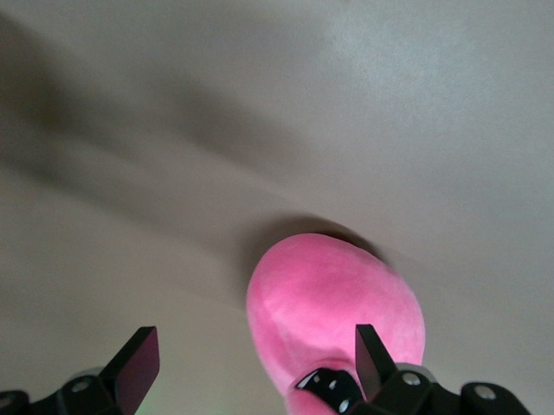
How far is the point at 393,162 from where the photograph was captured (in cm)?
30.6

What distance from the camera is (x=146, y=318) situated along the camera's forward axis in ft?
1.369

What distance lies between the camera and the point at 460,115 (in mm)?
283

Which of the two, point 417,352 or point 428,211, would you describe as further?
point 428,211

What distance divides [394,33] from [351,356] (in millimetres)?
248

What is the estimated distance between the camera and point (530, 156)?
0.972ft

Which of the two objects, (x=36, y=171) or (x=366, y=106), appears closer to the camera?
(x=366, y=106)

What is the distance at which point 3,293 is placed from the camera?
0.410 meters

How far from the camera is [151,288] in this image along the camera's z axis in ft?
1.291

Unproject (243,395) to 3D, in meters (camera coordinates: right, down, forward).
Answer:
(-0.051, 0.270, 0.481)

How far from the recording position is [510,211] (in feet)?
1.058

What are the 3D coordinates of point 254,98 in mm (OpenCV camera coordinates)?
(-21, -94, 286)

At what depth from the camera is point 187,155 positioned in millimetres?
313

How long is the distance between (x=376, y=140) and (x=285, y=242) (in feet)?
0.410

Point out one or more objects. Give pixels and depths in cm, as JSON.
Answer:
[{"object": "toy", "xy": [334, 303], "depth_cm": 25.9}]

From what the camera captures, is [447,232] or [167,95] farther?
[447,232]

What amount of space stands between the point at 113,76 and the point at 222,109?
0.313 ft

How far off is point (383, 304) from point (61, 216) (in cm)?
33.3
